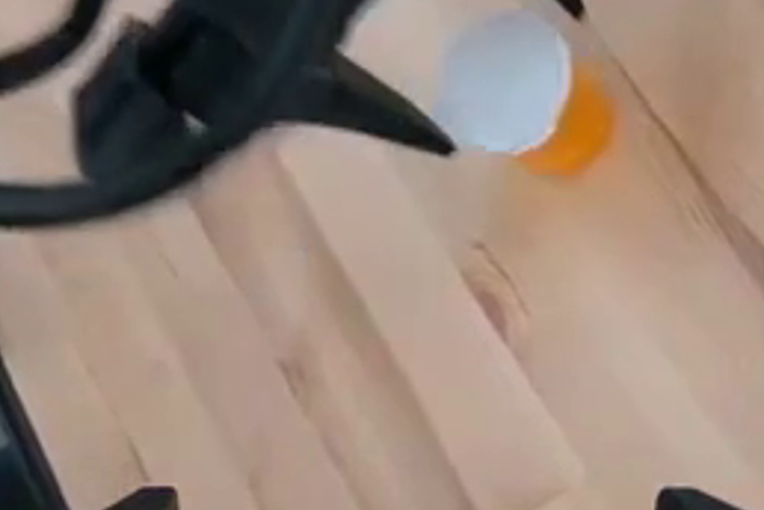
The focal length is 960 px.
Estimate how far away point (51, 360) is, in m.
0.494
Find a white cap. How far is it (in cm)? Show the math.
Pixel: (510, 57)
Edges: (490, 150), (521, 14)
Span in pixels = sqrt((521 - 490)**2 + (150 - 14)**2) = 139 px
Physical span ~ 4.2 cm
Depth = focal length * physical span / span in pixels = 960 * 4.2 / 139 = 29.0 cm
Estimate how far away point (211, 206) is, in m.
0.440
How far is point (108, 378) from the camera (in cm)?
47.2
